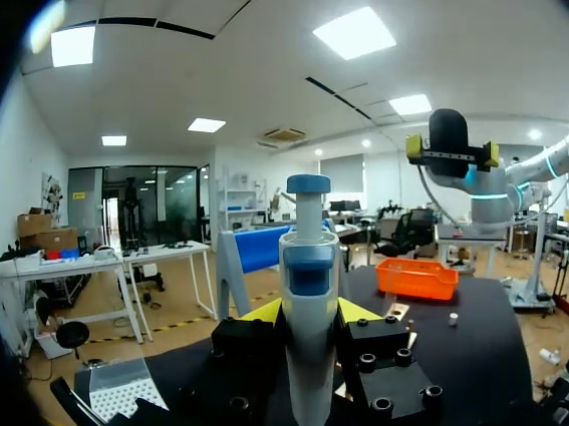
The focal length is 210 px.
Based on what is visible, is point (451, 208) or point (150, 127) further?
point (451, 208)

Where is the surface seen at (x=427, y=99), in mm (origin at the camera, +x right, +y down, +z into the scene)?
(2006, -1696, 2261)

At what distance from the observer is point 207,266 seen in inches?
71.79

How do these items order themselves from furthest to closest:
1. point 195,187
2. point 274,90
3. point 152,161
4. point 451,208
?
point 195,187
point 152,161
point 451,208
point 274,90

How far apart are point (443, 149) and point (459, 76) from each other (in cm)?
275.3

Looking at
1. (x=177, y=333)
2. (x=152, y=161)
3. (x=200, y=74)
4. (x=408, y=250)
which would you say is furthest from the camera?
(x=152, y=161)

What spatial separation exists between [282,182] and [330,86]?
12.386 ft

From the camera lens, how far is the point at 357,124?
3.813 meters

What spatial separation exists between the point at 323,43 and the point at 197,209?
5.467 metres

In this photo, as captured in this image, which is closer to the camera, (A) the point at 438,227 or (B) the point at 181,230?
(A) the point at 438,227

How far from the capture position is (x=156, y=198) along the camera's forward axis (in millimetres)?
5051

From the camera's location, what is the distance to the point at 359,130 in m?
3.989

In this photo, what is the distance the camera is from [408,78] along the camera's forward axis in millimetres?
1940

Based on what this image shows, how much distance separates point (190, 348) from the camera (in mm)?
381

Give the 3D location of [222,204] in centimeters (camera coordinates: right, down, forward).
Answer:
(-149.7, -19.7, 497.6)

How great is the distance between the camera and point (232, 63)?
189.7 cm

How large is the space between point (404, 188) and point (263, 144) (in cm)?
376.5

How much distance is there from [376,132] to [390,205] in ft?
5.482

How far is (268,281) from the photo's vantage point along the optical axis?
9.680 ft

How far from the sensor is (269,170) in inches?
229.55

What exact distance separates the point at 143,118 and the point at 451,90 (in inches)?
189.46

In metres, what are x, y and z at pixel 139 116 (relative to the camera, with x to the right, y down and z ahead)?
(-2.510, -1.638, 2.745)

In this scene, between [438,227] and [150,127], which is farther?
[150,127]
